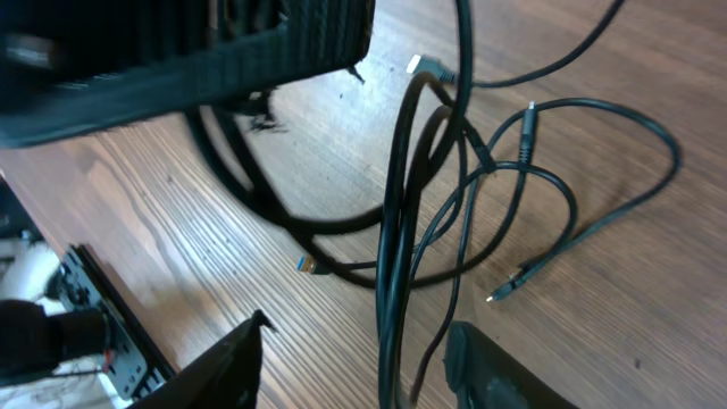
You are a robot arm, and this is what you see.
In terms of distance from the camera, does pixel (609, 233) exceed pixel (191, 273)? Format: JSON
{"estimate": false}
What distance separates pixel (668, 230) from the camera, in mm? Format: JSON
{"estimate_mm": 276}
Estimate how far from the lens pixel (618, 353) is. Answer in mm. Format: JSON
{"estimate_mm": 283}
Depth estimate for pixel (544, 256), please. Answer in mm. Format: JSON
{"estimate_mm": 307}
